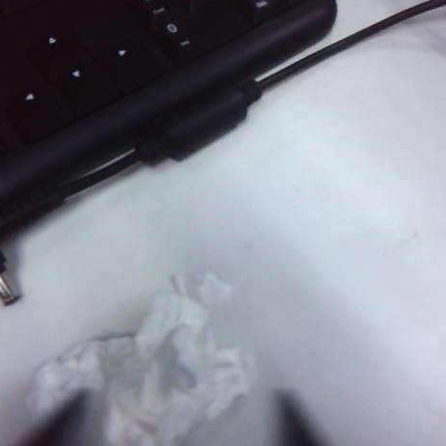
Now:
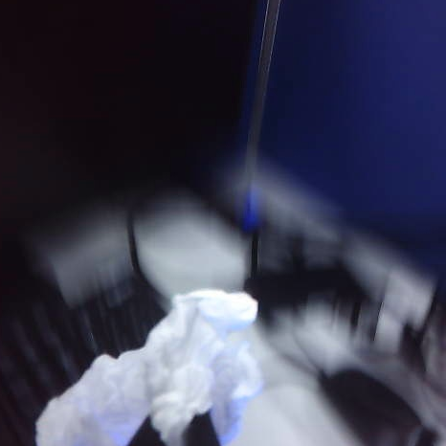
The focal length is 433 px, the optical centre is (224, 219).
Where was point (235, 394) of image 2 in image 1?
moved
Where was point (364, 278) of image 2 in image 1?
out of view
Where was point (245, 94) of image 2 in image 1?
out of view
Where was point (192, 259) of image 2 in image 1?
out of view
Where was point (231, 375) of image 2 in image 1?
moved
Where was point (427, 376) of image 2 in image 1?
out of view
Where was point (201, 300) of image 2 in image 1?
moved
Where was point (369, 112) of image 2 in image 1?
out of view
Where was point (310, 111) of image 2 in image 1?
out of view
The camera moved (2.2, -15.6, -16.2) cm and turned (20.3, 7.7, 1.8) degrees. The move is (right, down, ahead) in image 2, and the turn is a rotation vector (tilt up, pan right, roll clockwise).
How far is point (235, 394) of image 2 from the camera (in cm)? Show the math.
Same point in image 1: it moved, so can't triangulate
Depth by eye ≈ 11.0 cm
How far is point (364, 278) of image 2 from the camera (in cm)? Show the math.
Same point in image 1: out of view, so can't triangulate
Depth by eye ≈ 48.0 cm
